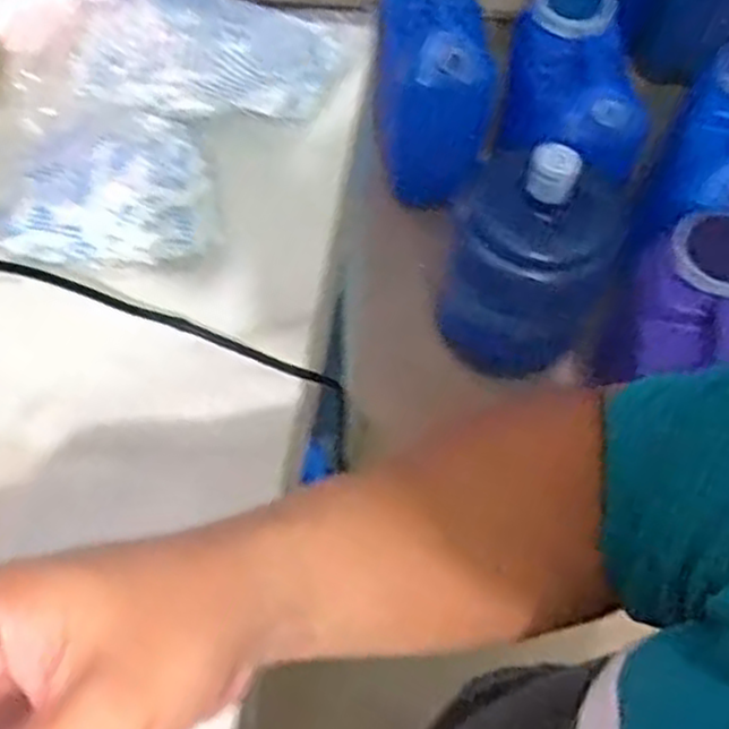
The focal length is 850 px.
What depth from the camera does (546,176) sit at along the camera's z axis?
1195mm

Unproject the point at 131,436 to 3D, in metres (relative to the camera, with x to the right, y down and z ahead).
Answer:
(-0.156, 0.048, 0.563)

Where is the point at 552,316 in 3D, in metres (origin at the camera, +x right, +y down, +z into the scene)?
(0.280, -0.074, 1.302)

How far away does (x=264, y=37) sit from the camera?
685mm

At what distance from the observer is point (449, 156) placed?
1.518 meters

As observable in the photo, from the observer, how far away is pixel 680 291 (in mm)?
1202

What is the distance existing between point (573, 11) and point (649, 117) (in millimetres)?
214

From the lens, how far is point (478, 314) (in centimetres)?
136.3

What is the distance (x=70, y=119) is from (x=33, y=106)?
0.126 ft

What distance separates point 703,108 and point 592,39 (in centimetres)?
20.2

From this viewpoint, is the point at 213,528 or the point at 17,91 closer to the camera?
the point at 213,528

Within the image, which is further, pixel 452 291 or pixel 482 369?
pixel 482 369

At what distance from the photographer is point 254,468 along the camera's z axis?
22.76 inches

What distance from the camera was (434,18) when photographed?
1.368 meters

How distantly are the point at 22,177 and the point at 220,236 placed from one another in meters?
0.162

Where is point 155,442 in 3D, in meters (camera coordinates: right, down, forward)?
(-0.141, 0.052, 0.566)

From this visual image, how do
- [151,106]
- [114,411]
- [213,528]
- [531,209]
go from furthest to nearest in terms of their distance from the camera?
[531,209]
[151,106]
[114,411]
[213,528]

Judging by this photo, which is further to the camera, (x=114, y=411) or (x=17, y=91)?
(x=17, y=91)

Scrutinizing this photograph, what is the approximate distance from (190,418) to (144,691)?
12.90 inches

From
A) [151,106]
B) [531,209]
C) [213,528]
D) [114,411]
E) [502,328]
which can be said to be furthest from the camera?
[502,328]

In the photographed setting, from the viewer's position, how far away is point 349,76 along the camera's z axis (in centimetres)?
66.7

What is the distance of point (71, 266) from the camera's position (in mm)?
597

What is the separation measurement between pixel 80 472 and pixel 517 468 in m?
0.308
